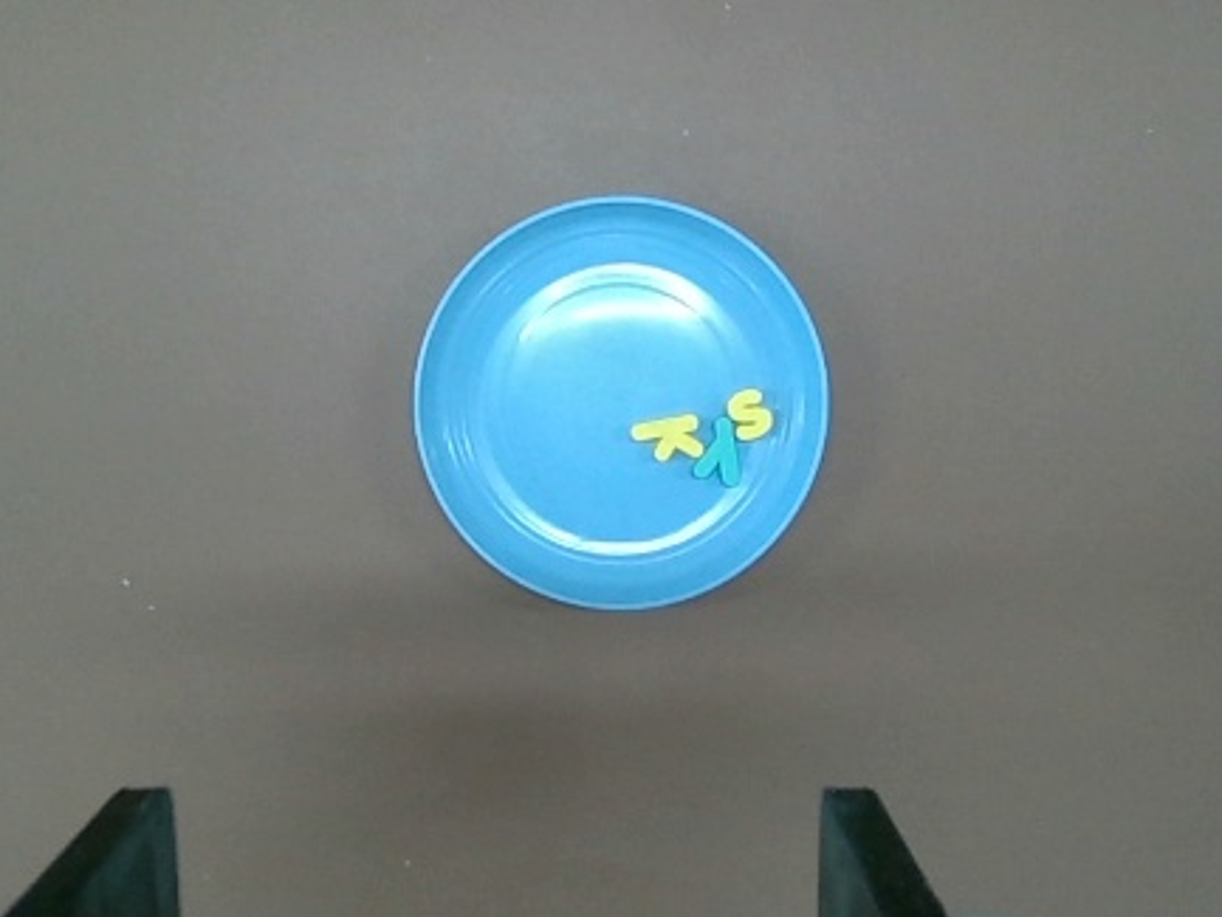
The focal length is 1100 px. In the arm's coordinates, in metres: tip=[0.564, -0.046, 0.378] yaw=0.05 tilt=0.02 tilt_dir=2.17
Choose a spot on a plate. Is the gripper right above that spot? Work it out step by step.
Plate: pixel (548, 418)
Where the gripper would land: (559, 470)
Gap right in the image ≈ -0.005 m
Gap up in the image ≈ 0.025 m
Image right, in the arm's axes = (cos(yaw), sin(yaw)) = (cos(0.05), sin(0.05)) = (0.999, 0.050)
Image up, in the arm's axes = (-sin(yaw), cos(yaw)) = (-0.050, 0.999)
Move = gap right × image right + gap up × image up = -0.005 × (0.999, 0.050) + 0.025 × (-0.050, 0.999) = (-0.006, 0.025) m
Target = tip + move = (0.564, -0.046) + (-0.006, 0.025) = (0.558, -0.021) m
Length of the move = √((-0.006)² + 0.025²) = 0.026 m
Lined up (within 0.02 m)? 0.026 ≥ 0.02, so no
